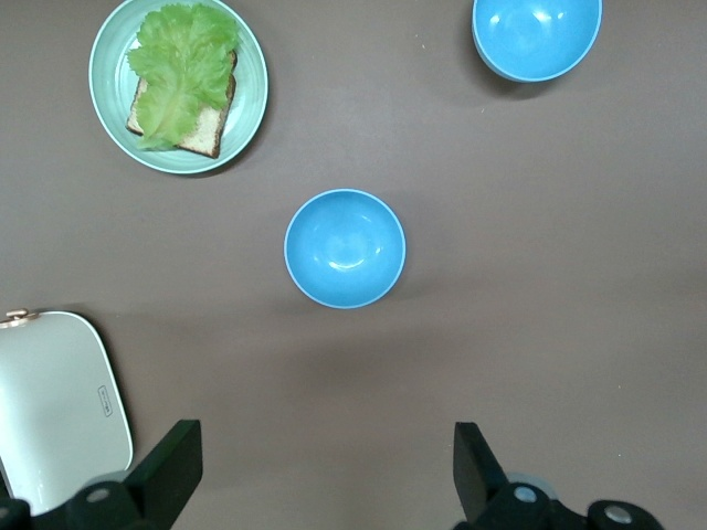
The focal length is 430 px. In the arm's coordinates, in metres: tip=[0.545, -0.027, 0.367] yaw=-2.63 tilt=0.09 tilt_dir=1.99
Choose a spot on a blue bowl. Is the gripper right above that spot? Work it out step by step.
Blue bowl: pixel (345, 237)
Spot straight below the gripper: (350, 270)
Offset right in the picture: about -0.006 m
Offset up in the picture: about 0.039 m
Picture right, in the arm's axes = (cos(yaw), sin(yaw)) = (cos(-2.63), sin(-2.63)) = (-0.872, -0.490)
Picture up, in the arm's axes = (-sin(yaw), cos(yaw)) = (0.490, -0.872)
Move = offset right * picture right + offset up * picture up = -0.006 * (-0.872, -0.490) + 0.039 * (0.490, -0.872) = (0.024, -0.031) m
Target = tip + move = (0.545, -0.027) + (0.024, -0.031) = (0.569, -0.058) m
Length of the move = sqrt(0.024^2 + (-0.031)^2) = 0.039 m
Lined up (within 0.02 m)? 0.039 >= 0.02, so no
